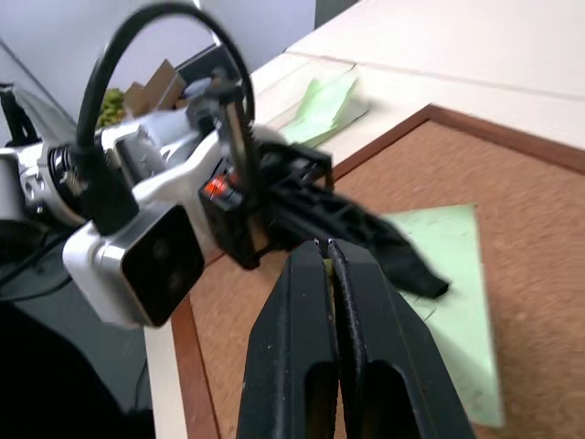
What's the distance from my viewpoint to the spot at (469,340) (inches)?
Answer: 4.0
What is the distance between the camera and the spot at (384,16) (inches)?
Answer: 23.3
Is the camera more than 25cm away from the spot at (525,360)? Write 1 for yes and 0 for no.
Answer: 0
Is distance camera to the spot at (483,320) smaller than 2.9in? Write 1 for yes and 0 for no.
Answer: 0
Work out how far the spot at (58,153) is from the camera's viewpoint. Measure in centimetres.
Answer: 24.1
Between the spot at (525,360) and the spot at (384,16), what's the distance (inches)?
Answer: 23.4
